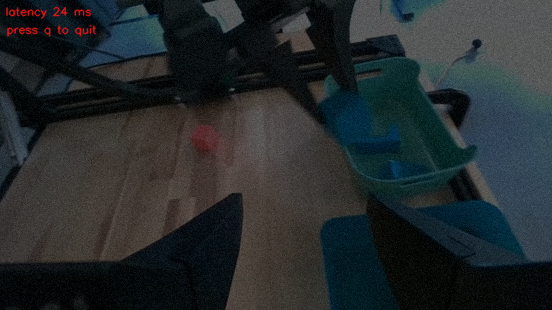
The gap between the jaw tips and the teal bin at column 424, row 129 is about 36.8 cm.
